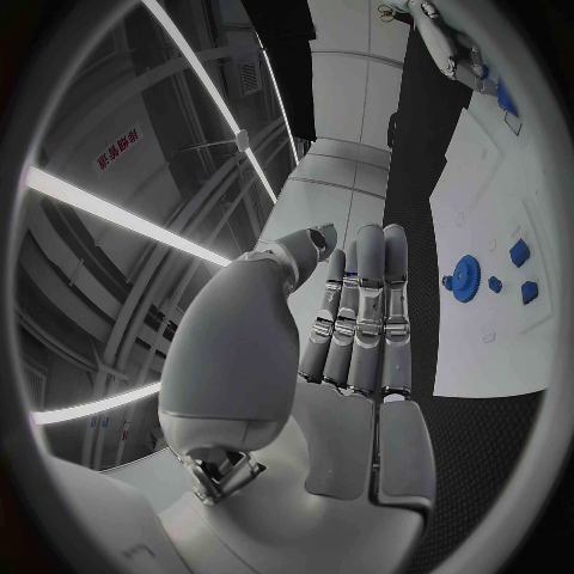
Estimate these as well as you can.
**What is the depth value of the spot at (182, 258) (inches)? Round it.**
81 inches

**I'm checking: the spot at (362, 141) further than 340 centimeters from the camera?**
Nope

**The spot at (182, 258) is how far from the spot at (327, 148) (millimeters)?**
2646 millimeters

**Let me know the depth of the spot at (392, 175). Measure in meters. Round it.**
0.74 meters

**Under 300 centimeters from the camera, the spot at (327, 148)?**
Yep

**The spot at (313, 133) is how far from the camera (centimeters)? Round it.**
181 centimeters

